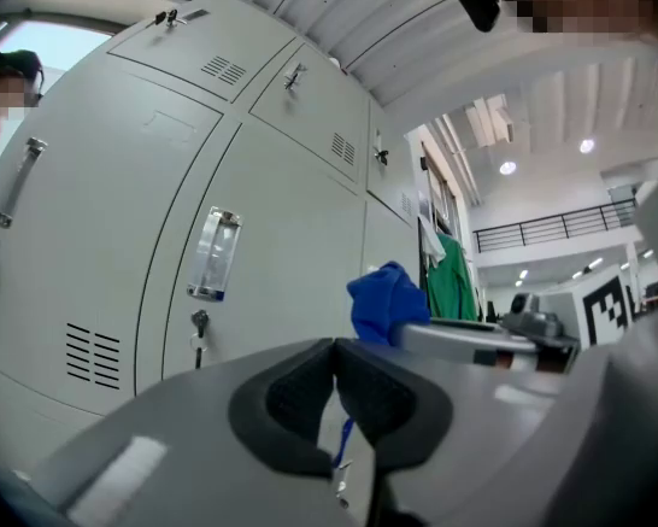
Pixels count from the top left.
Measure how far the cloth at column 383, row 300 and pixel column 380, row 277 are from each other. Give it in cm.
1.8 cm
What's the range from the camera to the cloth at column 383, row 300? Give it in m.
0.122 m
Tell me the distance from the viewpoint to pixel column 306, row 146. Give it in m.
0.294 m
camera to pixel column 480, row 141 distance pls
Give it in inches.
123.7 in
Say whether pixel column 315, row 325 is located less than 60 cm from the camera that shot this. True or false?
True
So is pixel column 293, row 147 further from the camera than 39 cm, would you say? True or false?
False
